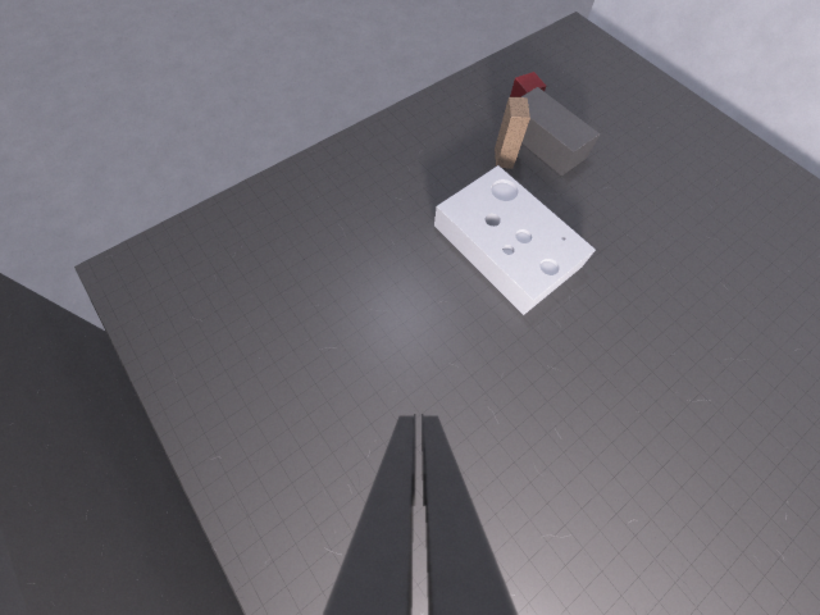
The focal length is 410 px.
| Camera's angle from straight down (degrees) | 24 |
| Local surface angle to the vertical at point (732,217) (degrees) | 90 |
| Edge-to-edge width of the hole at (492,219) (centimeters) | 2 |
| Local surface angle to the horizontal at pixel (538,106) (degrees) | 0 |
